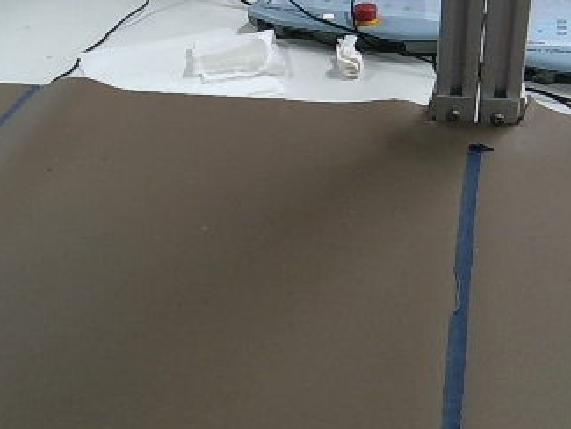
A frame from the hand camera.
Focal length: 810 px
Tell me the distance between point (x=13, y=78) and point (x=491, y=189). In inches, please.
26.3 inches.

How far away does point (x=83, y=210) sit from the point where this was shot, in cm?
57.9 centimetres.

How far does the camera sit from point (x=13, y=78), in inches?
39.5 inches.

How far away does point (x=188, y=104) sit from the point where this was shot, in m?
0.701 metres.

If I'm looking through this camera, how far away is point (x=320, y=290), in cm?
49.6 centimetres.

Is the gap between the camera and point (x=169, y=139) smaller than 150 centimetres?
Yep.

